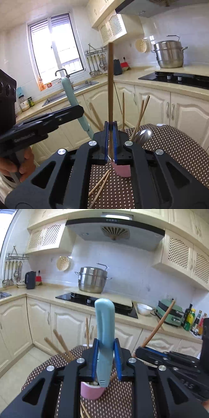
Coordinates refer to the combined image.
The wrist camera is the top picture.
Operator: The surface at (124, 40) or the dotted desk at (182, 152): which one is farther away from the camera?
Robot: surface at (124, 40)
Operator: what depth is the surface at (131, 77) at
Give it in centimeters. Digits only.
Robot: 104.8
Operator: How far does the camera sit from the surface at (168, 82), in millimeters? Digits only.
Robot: 607
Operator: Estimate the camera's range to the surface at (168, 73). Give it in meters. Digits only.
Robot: 0.670
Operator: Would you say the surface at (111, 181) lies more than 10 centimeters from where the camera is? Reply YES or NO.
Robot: YES
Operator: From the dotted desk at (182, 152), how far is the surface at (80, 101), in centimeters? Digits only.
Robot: 111.6
